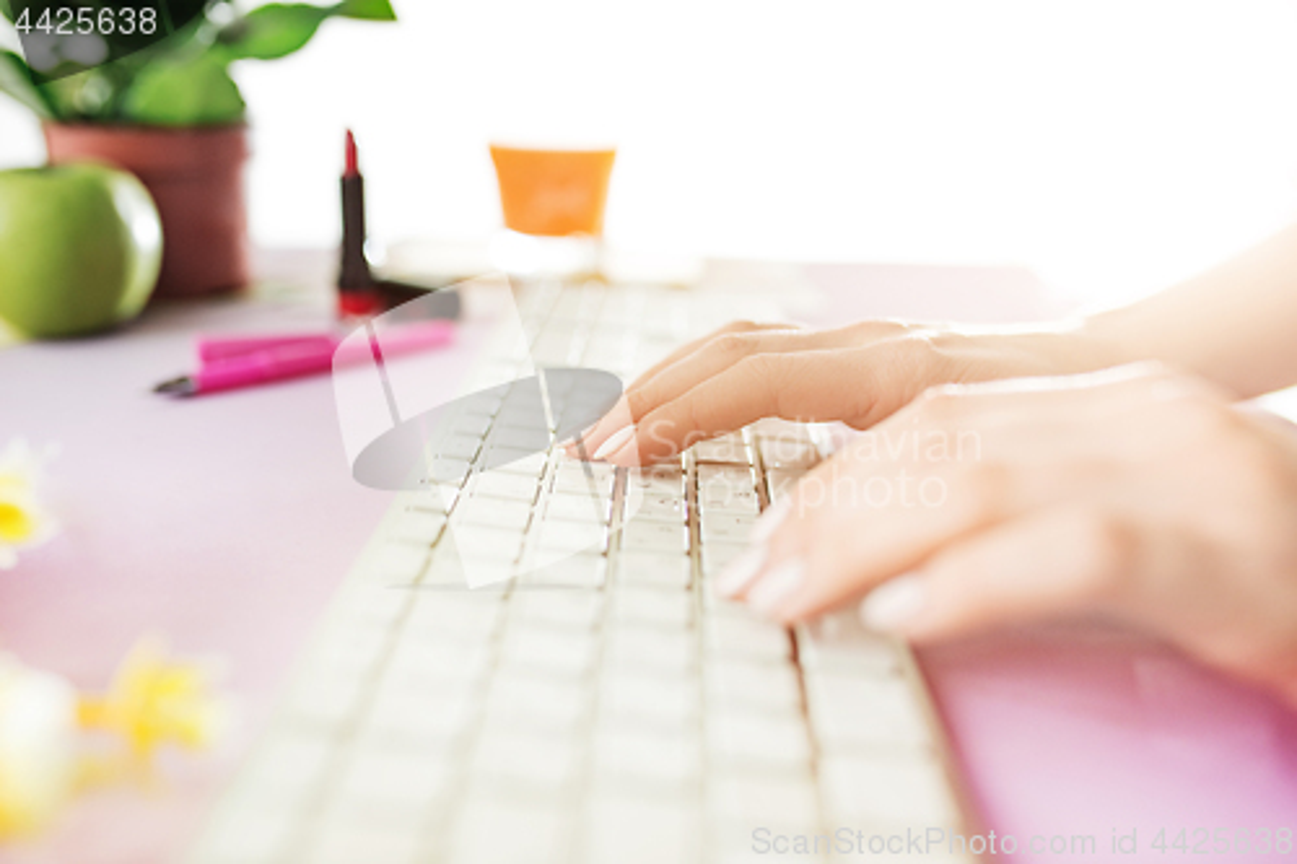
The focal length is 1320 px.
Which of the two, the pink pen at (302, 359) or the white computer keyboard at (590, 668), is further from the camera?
pink pen
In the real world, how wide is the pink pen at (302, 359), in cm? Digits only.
1.3
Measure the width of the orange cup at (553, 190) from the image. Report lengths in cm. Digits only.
5.5
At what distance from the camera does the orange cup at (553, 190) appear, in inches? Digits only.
25.5
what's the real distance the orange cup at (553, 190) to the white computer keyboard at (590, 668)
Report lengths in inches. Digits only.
15.3
